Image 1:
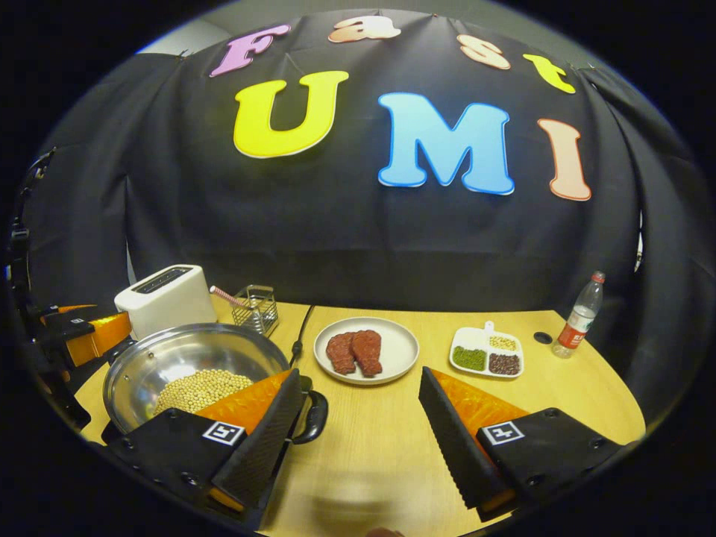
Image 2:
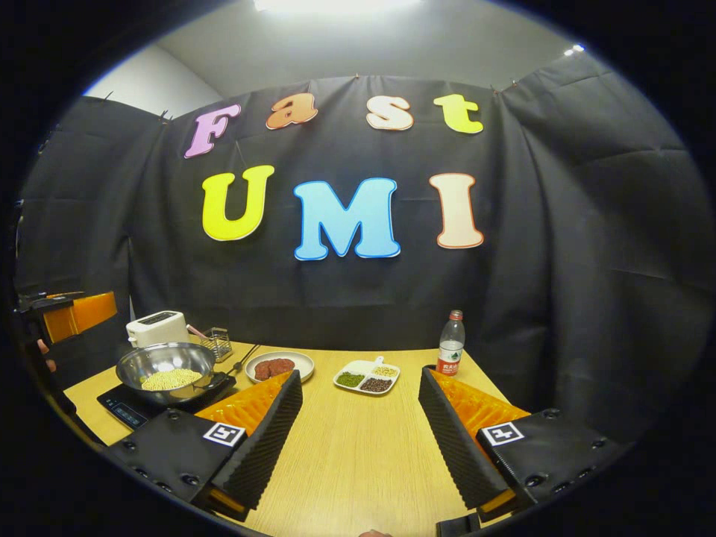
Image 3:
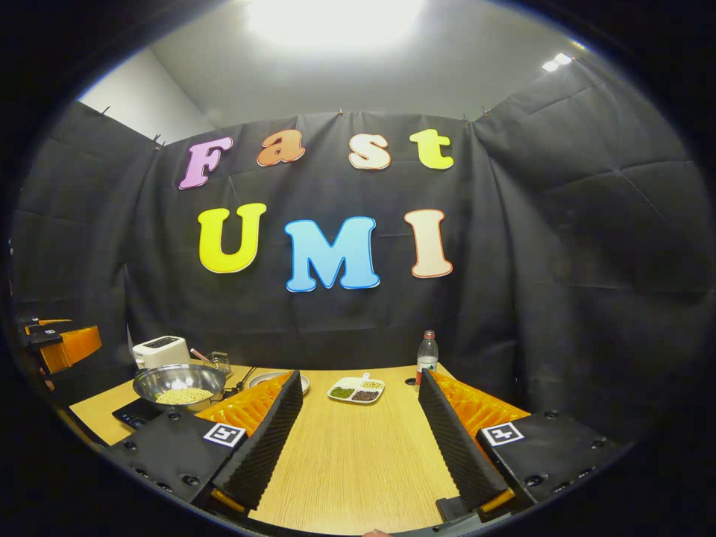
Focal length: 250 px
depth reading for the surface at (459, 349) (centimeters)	89.4
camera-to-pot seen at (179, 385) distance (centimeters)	45.0
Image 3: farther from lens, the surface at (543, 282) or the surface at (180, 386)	surface at (543, 282)
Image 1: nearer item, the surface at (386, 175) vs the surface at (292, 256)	surface at (386, 175)
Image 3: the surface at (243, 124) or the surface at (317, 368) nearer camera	surface at (317, 368)
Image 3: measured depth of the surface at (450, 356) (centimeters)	88.2
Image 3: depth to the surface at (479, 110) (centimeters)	112.8
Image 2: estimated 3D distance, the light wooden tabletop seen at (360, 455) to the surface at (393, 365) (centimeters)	38.9
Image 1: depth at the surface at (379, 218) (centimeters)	57.9
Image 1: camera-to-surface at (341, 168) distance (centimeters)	54.7
